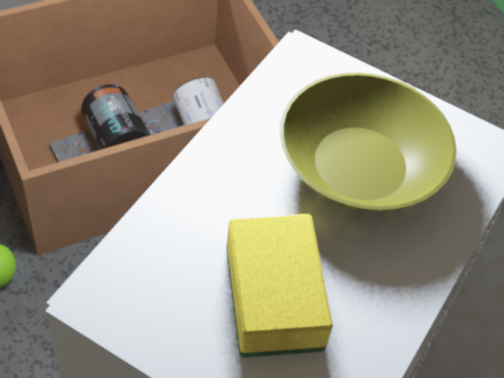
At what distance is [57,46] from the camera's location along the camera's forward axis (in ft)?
4.383

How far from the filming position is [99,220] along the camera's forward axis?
121.4 cm

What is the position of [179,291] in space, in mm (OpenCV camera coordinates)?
(-49, 70, 603)

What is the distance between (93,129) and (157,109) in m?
0.138

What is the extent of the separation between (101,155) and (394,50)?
0.620 metres

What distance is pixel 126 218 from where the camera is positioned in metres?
0.636

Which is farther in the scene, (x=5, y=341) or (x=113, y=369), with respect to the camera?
(x=5, y=341)

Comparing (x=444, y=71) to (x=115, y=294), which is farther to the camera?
(x=444, y=71)

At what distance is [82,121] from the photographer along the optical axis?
1361 mm

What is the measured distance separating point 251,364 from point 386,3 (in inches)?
44.43

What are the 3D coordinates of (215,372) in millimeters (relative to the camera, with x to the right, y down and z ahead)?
(-23, 118, 570)

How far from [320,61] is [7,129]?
20.80 inches

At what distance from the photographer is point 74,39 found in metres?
1.340

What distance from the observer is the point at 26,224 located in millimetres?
1239

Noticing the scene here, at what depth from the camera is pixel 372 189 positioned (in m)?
0.664

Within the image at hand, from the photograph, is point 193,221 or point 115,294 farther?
point 193,221

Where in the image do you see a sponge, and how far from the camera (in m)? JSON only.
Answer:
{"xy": [277, 286], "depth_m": 0.572}

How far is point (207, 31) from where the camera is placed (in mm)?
1451
